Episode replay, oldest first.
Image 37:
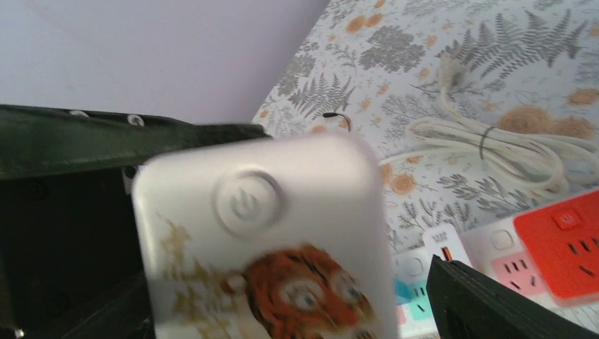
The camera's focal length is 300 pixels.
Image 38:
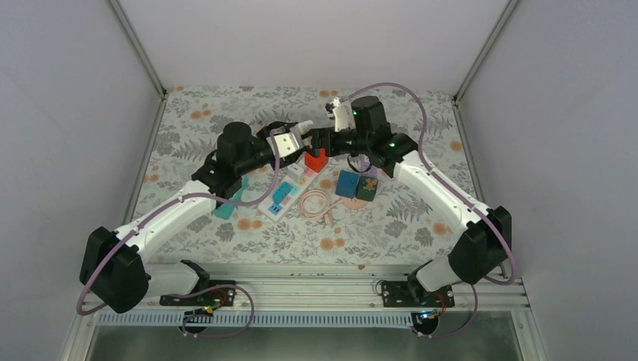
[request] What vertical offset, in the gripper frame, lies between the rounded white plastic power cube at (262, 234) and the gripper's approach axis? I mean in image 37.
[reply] Target offset 3.3 cm up.
